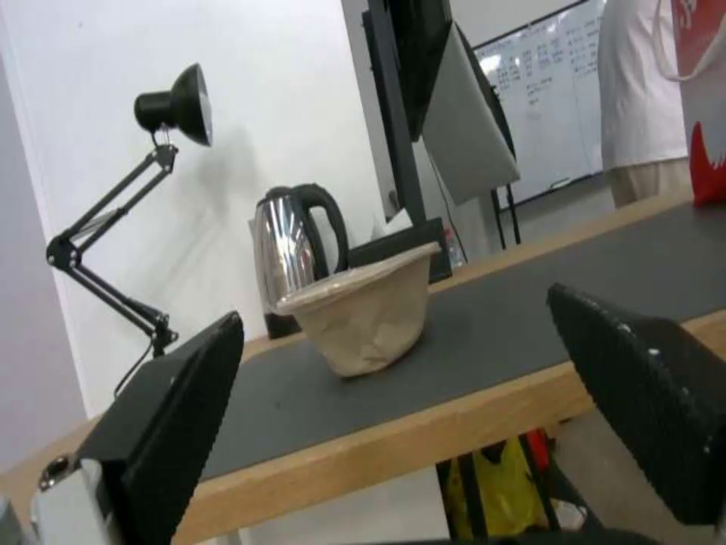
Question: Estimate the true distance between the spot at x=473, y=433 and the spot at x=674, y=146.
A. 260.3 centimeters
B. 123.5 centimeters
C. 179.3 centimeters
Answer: B.

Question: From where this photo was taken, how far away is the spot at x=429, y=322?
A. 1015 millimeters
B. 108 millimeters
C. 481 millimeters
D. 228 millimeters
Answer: C.

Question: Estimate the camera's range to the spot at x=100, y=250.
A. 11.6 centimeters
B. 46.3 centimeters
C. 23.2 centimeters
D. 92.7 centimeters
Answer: D.

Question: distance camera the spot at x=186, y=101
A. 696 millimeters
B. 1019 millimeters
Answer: A.

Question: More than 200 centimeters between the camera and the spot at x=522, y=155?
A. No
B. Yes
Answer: B.

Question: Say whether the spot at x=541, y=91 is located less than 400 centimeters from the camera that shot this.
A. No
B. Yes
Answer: B.

